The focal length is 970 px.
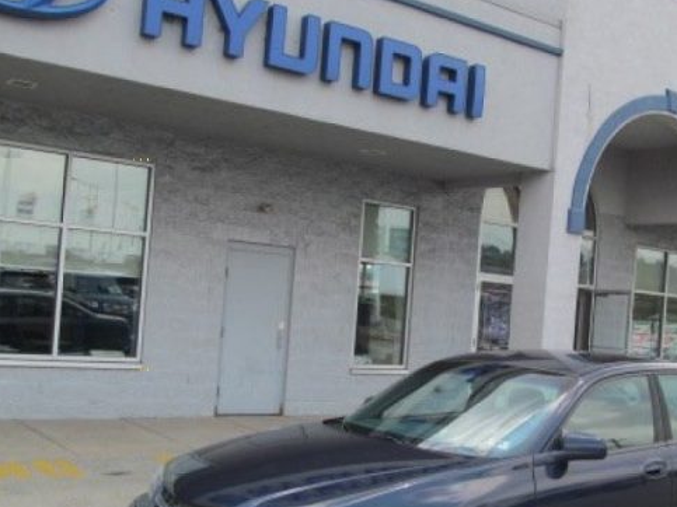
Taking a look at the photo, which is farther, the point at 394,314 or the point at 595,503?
the point at 394,314

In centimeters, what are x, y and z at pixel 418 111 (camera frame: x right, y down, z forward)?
(92, -163, 1122)

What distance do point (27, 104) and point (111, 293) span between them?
2.33 m

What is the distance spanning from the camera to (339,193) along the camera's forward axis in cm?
1340

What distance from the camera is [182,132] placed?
1199cm

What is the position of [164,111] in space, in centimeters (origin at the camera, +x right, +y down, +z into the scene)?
(-187, -154, 1079)

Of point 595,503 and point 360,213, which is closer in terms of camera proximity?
point 595,503

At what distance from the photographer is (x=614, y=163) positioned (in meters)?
17.3

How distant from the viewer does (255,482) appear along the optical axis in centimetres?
461

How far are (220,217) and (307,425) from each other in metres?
6.66

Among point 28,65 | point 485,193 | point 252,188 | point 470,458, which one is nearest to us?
point 470,458

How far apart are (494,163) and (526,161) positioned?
1.33 feet

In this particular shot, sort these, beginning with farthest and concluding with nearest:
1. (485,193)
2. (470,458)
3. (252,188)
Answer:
(485,193)
(252,188)
(470,458)

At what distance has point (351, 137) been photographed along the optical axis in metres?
11.4

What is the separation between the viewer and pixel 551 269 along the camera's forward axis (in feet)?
39.8

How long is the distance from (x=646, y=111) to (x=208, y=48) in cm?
675

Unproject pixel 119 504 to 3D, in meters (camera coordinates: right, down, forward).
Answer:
(-1.68, 1.94, 7.54)

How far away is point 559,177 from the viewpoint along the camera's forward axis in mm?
12314

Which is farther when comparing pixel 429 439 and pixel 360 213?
pixel 360 213

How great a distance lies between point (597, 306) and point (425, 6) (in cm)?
805

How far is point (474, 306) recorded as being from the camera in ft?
48.8

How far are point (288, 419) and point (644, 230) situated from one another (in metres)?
8.74

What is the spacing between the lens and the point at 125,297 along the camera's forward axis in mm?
11813
